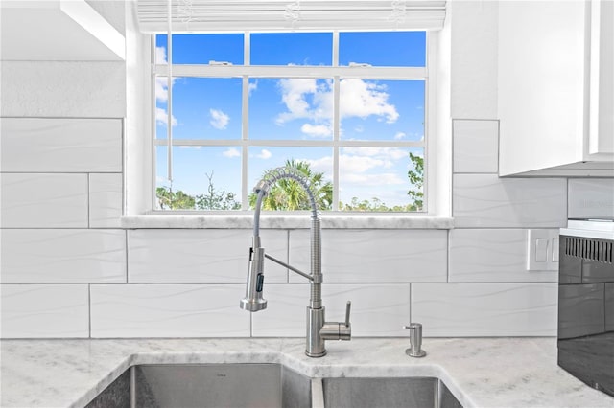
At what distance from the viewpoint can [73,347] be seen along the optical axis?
3.64 ft

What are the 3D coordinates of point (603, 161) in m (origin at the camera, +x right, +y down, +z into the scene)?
(0.57, -0.08, 0.78)

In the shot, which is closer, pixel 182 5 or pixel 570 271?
pixel 570 271

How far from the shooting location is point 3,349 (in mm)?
1097

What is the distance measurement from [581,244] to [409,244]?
1.41ft

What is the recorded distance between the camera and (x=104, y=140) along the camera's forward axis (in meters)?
1.17

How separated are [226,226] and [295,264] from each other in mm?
232

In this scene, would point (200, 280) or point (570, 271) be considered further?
point (200, 280)

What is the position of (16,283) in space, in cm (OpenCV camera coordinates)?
(-85, 23, 117)

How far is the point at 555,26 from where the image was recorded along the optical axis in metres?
0.86

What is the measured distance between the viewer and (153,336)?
3.89 feet

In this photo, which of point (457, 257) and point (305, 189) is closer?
point (305, 189)

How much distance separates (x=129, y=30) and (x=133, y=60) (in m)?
0.09

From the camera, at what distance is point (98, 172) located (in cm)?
118

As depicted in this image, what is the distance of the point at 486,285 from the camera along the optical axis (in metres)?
1.20

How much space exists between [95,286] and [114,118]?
0.50 metres

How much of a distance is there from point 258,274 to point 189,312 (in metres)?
0.35

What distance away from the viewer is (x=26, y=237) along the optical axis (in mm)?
1171

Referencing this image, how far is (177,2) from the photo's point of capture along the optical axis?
1.23 m

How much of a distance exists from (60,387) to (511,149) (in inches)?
48.7

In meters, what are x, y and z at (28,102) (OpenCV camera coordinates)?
(-0.81, -0.29, 1.17)
